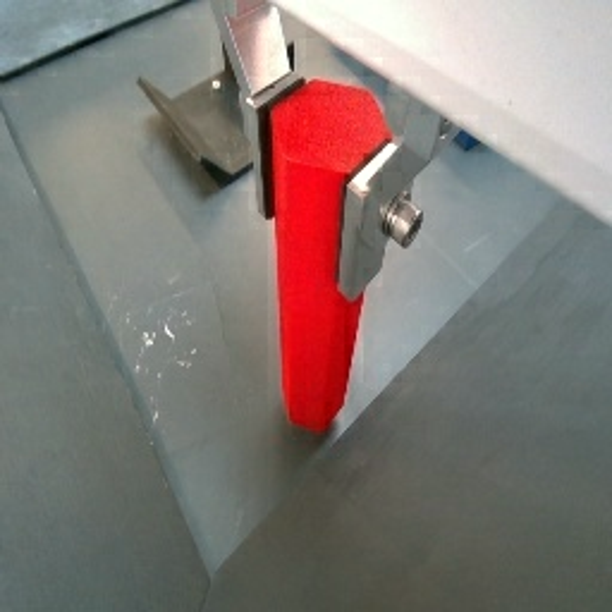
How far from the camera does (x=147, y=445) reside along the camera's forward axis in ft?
0.76

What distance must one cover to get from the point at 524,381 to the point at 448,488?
0.207 feet

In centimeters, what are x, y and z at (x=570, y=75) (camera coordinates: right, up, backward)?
(4.2, 2.7, -5.7)

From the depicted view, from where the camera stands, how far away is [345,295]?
13.5cm

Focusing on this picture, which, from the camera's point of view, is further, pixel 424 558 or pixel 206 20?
pixel 206 20

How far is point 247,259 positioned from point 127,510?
6.60 inches

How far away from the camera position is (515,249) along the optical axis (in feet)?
1.00

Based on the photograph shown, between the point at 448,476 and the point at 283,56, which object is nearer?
the point at 283,56

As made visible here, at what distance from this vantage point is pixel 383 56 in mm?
78

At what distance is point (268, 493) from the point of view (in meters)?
0.23

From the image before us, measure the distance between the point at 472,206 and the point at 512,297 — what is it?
0.358ft

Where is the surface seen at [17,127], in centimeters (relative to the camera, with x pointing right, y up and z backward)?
(-30.1, 14.3, -39.6)

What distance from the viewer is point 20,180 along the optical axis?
1.080 feet

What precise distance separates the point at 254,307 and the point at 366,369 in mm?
94

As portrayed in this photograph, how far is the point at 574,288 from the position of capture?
0.732ft

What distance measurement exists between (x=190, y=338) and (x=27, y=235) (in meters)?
0.14

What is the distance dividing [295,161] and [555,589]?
127 millimetres

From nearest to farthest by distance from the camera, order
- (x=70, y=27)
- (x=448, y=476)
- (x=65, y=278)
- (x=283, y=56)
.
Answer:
(x=283, y=56) < (x=448, y=476) < (x=65, y=278) < (x=70, y=27)

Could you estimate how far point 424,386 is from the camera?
0.23 metres

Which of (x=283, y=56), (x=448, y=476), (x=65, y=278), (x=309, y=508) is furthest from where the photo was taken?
(x=65, y=278)

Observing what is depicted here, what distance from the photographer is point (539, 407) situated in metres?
0.17

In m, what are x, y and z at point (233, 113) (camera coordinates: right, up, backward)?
(-0.069, 0.152, -0.391)

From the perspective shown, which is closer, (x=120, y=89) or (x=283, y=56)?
(x=283, y=56)
